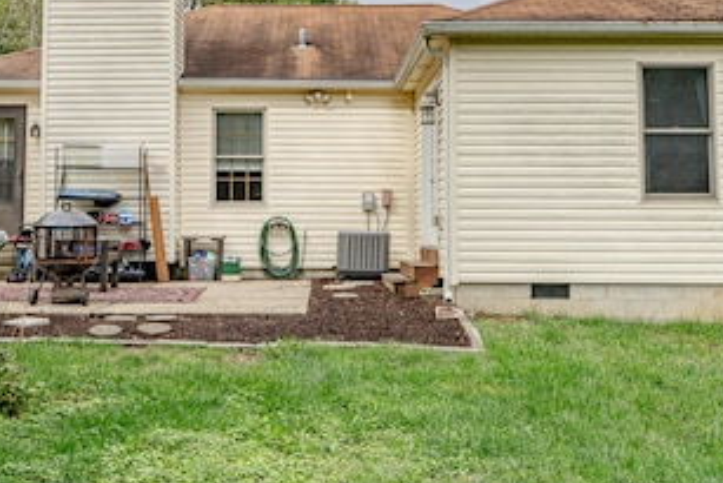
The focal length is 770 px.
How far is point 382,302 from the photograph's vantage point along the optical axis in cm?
801

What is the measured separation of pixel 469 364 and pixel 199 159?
235 inches

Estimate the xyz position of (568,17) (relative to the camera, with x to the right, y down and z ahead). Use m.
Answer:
(1.92, -2.09, 7.17)

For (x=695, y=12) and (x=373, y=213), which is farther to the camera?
(x=373, y=213)

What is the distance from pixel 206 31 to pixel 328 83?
284cm

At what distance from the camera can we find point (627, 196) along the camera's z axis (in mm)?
7562

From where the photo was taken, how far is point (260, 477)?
130 inches

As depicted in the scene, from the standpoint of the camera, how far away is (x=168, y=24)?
31.7 feet

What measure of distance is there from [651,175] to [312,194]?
439cm

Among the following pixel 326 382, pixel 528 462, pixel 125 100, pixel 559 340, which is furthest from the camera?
pixel 125 100

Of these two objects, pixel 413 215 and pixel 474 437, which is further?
pixel 413 215

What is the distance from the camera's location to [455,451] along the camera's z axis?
12.1 feet

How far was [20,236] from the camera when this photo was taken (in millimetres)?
9699

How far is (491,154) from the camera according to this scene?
7455mm

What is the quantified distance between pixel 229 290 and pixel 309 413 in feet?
15.7

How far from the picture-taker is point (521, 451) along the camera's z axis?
3683 mm

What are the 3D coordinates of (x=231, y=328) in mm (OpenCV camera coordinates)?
(-1082, 704, 6449)

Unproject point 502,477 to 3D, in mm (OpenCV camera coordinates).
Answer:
(563, 942, 3342)

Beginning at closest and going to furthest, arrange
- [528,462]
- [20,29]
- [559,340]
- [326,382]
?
[528,462]
[326,382]
[559,340]
[20,29]

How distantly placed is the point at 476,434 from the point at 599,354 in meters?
2.32

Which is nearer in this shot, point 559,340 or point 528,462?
point 528,462

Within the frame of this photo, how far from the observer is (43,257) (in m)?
8.58

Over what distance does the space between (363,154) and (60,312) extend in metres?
4.68
